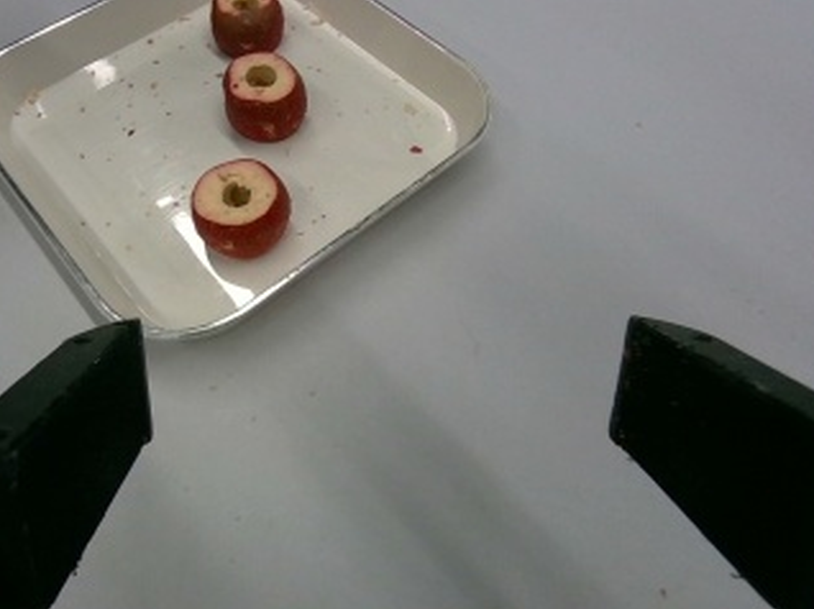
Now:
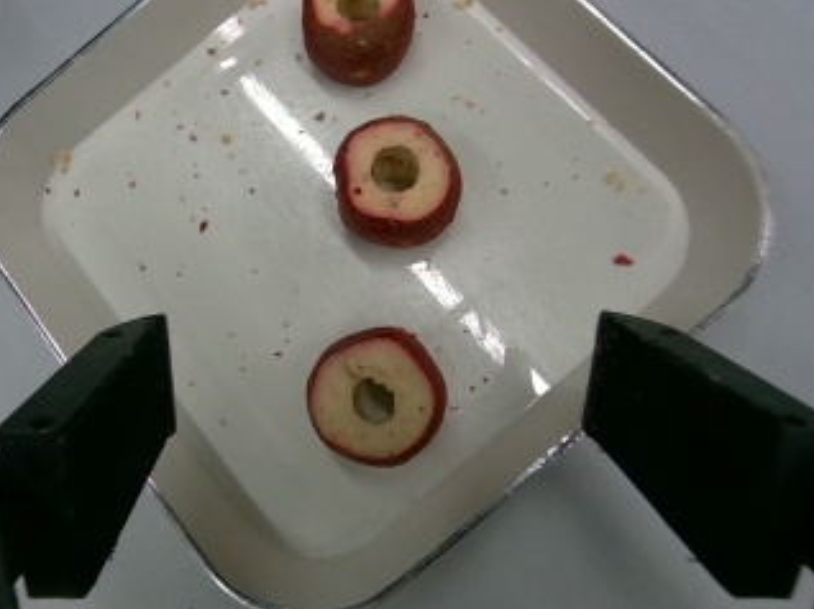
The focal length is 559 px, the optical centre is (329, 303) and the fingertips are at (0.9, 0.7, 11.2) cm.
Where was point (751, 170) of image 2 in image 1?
[477, 83]
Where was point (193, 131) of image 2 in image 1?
[131, 82]
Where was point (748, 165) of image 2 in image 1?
[475, 81]
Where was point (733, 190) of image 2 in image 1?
[472, 98]
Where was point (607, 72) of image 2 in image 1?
[400, 47]
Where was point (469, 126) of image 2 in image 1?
[317, 81]
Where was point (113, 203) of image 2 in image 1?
[66, 120]
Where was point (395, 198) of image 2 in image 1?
[260, 90]
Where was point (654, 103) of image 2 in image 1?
[425, 59]
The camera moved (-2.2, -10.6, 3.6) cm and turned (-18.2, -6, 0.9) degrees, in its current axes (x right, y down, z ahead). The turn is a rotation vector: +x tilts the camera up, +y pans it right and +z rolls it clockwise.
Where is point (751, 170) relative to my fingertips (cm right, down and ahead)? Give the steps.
Same point in image 1: (477, 83)
Lens distortion: small
Without the rotation = (477, 83) rotated by (18.2, 6, -0.9) degrees = (576, -180)
Shift in y = -180 - 170 = -350 px
Pixels from centre = -180 - 303 = -483 px
Depth = (focal length × move down - pixels from centre × move ahead) / shift = (559 × (-10.6) - (-483) × 3.6) / (-350) = (-5925.4 - (-1738.8)) / (-350) = -4186.6 / (-350) = 12.0 cm
Right of the camera = (x - centre x) × depth / focal length = (751 - 329) × 12.0 / 559 = 9.1 cm
Down from the camera = (y - centre y) × depth / focal length = (170 - 303) × 12.0 / 559 = -2.9 cm
Offset = (right, down, depth) - fingertips = (9.1, -2.9, 12.0) - (0.9, 0.7, 11.2) = (8.2, -3.6, 0.8) cm
If I closed now, would that point be between the fingertips? no
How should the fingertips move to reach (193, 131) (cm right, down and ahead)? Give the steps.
Same point in image 1: (131, 82)
Lens distortion: small
Without the rotation = (131, 82) rotated by (18.2, 6, -0.9) degrees = (157, -145)
Shift in y = -145 - 131 = -276 px
Pixels from centre = -145 - 303 = -448 px
Depth = (focal length × move down - pixels from centre × move ahead) / shift = (559 × (-10.6) - (-448) × 3.6) / (-276) = (-5925.4 - (-1612.8)) / (-276) = -4312.6 / (-276) = 15.6 cm
Right of the camera = (x - centre x) × depth / focal length = (193 - 329) × 15.6 / 559 = -3.8 cm
Down from the camera = (y - centre y) × depth / focal length = (131 - 303) × 15.6 / 559 = -4.8 cm
Offset = (right, down, depth) - fingertips = (-3.8, -4.8, 15.6) - (0.9, 0.7, 11.2) = (-4.7, -5.5, 4.4) cm
If I closed now, would that point be between the fingertips? no
